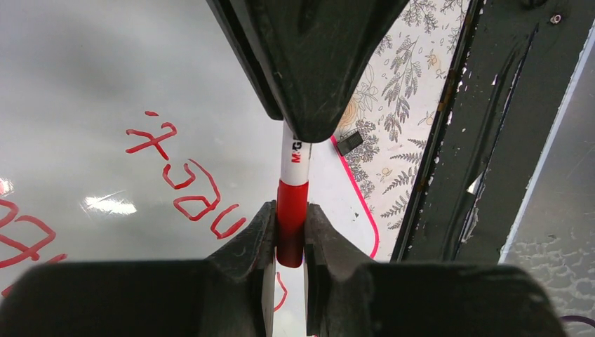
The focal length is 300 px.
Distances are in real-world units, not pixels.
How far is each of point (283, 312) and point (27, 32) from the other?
0.246 m

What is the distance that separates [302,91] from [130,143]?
0.148 metres

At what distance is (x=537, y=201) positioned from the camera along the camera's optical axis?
14.31 inches

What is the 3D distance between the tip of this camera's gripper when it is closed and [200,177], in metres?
0.094

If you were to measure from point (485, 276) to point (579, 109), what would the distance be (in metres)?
0.428

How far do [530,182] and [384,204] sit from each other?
17.6 cm

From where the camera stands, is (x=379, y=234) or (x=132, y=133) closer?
(x=132, y=133)

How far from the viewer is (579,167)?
35.3cm

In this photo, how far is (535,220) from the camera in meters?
0.371

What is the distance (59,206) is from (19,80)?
0.068 m

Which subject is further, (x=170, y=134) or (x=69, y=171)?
(x=170, y=134)

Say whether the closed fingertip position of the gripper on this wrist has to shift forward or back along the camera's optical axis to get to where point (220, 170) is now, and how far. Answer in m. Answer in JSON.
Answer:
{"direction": "forward", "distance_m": 0.075}

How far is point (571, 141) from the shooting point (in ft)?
1.128

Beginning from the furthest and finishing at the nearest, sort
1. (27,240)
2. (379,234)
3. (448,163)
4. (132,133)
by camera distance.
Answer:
(379,234)
(448,163)
(132,133)
(27,240)

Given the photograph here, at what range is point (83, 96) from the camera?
17.2 centimetres

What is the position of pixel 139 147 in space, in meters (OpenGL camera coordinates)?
(-0.101, 0.016, -0.189)

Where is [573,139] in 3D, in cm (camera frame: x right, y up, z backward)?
(31.6, 3.7, -34.3)

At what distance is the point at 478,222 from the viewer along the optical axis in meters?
0.368

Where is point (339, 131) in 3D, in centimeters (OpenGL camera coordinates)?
(4.5, 4.4, -33.3)

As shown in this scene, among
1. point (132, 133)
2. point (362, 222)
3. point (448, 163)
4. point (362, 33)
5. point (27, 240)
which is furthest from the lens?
point (448, 163)

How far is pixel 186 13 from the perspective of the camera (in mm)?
217

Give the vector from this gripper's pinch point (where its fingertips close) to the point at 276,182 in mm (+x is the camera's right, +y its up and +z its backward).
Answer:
(-17, 10, -107)

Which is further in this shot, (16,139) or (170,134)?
(170,134)

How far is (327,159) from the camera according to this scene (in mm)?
298

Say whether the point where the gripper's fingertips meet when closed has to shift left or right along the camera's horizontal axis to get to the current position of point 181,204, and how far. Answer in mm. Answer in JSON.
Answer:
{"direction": "left", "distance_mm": 77}

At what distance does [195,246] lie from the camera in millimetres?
206

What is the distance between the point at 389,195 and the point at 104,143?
28.9cm
